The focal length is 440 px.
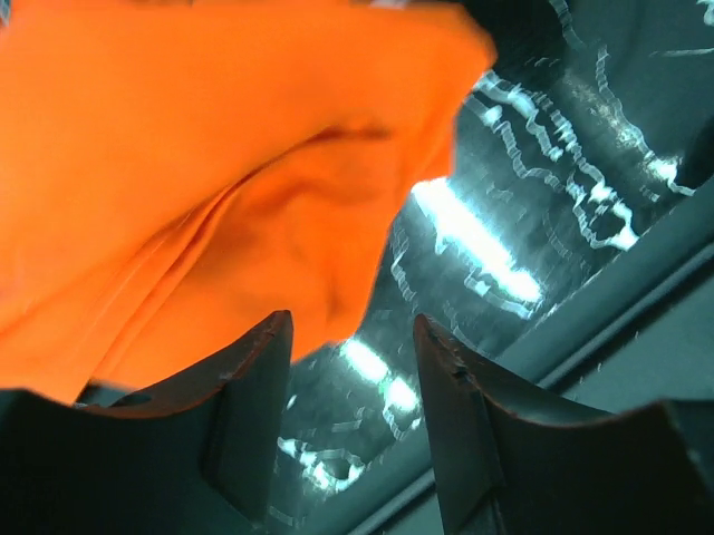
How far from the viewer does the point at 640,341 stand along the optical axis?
24.2 cm

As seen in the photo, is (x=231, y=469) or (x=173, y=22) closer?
(x=231, y=469)

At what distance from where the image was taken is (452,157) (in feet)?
0.687

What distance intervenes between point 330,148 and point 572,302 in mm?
160

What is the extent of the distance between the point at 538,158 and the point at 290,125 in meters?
0.132

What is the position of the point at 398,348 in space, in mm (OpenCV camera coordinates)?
(23, 43, 245)

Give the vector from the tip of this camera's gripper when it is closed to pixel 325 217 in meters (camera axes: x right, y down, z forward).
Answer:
(-0.013, -0.043, 0.041)

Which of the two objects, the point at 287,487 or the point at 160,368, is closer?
the point at 160,368

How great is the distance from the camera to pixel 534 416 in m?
0.069

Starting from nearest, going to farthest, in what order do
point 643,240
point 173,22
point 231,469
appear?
point 231,469 < point 173,22 < point 643,240

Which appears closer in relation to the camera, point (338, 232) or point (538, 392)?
point (538, 392)

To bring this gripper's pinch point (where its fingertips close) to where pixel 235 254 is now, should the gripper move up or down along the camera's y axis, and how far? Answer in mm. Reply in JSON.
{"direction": "up", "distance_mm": 26}

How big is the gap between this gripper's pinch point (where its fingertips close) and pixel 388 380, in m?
0.112

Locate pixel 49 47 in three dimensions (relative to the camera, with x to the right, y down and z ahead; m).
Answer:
(-0.105, -0.076, 0.146)

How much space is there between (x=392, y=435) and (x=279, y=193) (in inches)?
6.38

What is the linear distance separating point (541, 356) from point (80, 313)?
23.1 centimetres

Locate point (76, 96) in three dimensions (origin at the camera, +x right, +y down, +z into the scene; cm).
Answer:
(-9.8, -6.1, 14.9)

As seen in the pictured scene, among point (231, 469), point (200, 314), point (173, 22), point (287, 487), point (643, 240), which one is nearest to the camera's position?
point (231, 469)

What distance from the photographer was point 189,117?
152 mm

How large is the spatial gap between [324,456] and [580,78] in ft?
0.818

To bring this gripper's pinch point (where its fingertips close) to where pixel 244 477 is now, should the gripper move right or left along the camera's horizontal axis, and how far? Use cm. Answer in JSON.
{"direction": "left", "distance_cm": 2.3}

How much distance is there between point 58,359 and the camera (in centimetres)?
17.6

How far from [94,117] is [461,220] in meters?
0.167

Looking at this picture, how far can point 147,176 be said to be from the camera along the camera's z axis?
156 mm

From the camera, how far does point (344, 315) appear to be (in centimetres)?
20.6

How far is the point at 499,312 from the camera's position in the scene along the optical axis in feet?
0.786

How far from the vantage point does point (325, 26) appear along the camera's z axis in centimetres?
15.3
